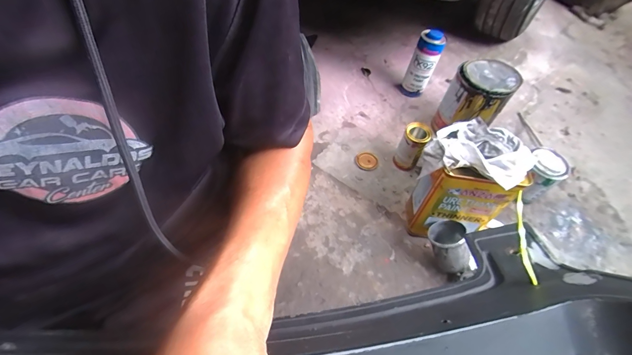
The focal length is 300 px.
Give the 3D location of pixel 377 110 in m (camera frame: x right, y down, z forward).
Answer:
(0.211, -0.230, 1.028)

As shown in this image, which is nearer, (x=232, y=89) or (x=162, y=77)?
(x=162, y=77)

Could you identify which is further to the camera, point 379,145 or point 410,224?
point 379,145

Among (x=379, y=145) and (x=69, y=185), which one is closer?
(x=69, y=185)

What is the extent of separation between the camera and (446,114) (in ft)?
2.943

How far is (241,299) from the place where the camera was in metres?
0.188

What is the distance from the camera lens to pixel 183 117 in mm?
199

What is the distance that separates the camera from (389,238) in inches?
30.13

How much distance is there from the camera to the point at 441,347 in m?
0.212

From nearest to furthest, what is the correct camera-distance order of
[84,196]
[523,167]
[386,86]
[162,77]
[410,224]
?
1. [162,77]
2. [84,196]
3. [523,167]
4. [410,224]
5. [386,86]

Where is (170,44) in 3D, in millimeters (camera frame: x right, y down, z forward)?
(-84, -77, 174)

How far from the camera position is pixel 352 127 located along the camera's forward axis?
0.984 metres

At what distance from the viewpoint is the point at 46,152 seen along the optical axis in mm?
175

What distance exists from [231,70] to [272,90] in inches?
1.84

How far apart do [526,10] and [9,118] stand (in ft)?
4.752

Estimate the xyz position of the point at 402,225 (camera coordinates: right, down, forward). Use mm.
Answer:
(223, 124, 778)

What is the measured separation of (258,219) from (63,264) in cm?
14.9

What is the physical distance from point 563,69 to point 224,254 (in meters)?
1.636

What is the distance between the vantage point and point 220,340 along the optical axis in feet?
0.525

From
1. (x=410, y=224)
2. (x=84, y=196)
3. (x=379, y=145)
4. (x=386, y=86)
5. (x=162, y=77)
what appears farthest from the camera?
(x=386, y=86)

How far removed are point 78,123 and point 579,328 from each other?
13.98 inches

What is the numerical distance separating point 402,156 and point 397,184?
0.078 meters

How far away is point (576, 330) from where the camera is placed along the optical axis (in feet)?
0.692
